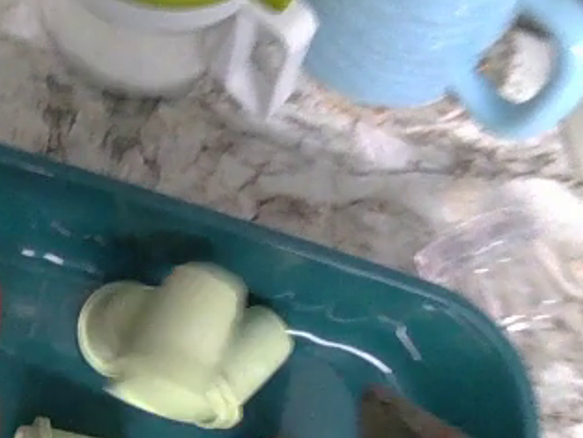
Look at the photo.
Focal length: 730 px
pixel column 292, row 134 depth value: 32.1 cm
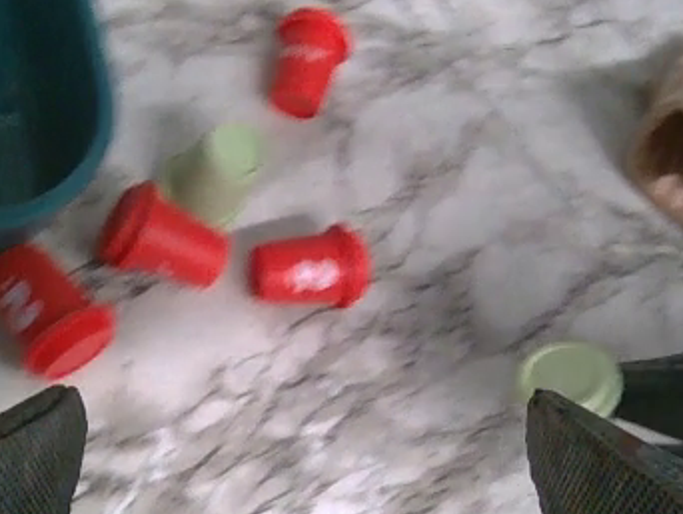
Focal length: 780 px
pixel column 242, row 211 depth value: 34.4 cm
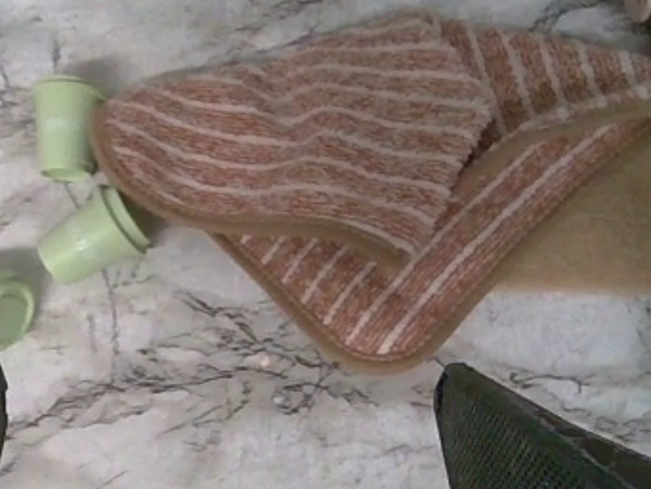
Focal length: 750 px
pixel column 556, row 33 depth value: 37.2 cm
